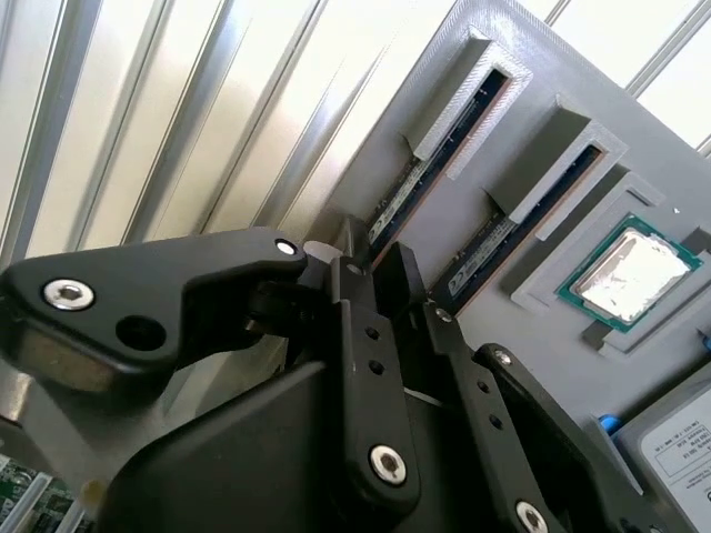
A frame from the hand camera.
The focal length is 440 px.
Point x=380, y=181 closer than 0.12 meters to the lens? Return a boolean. false
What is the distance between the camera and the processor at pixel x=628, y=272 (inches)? around 6.1 inches
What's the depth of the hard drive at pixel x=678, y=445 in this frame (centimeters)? around 17.8 centimeters
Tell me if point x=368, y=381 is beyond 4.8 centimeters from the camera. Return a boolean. true
